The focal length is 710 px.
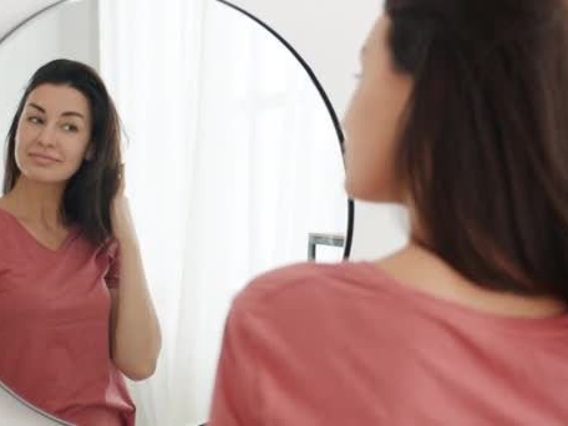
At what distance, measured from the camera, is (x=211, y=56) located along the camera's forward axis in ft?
3.74

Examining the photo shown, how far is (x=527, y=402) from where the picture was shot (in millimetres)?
603

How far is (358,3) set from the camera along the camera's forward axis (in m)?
1.29

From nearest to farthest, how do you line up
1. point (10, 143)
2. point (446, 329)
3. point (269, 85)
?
point (446, 329), point (10, 143), point (269, 85)

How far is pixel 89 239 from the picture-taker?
41.5 inches

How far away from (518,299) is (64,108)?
706 mm

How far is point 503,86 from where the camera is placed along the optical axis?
0.60m

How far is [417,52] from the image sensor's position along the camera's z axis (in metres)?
0.62

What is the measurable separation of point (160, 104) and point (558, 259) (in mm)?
676

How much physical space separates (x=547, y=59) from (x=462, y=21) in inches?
3.2

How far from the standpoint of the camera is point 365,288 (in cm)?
59

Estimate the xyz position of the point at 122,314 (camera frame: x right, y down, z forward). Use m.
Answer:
(-0.24, 0.15, 1.07)

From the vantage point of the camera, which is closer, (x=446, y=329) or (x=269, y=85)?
(x=446, y=329)

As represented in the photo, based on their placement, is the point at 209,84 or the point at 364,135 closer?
the point at 364,135

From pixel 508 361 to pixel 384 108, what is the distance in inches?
9.7

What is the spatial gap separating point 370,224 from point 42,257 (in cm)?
57

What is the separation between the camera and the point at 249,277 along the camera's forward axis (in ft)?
3.86

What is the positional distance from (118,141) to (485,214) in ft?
2.08

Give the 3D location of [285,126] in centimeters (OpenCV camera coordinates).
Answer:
(0, -15, 121)

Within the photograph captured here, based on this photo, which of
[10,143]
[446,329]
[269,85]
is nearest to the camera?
[446,329]

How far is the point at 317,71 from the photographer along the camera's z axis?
1.26 metres

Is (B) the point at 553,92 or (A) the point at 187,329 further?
(A) the point at 187,329

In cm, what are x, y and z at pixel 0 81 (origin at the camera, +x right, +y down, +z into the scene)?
(-40, -19, 100)
